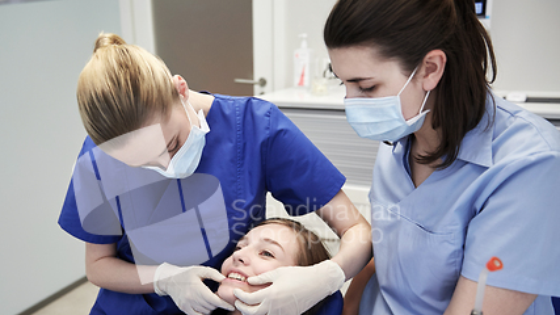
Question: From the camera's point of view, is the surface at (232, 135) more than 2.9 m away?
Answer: no

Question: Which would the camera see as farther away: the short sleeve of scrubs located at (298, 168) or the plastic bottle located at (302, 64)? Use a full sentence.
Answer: Of the short sleeve of scrubs located at (298, 168) and the plastic bottle located at (302, 64), the more distant from the viewpoint is the plastic bottle.

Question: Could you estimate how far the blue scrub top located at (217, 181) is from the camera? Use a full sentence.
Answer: Along the camera's viewing axis, the blue scrub top located at (217, 181) is 1.22 m out.

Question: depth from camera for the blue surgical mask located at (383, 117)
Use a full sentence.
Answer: Looking through the camera, the blue surgical mask located at (383, 117) is about 1.05 m away.

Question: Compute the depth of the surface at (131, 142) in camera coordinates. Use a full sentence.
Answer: The range from the camera to the surface at (131, 142) is 1.04 m.

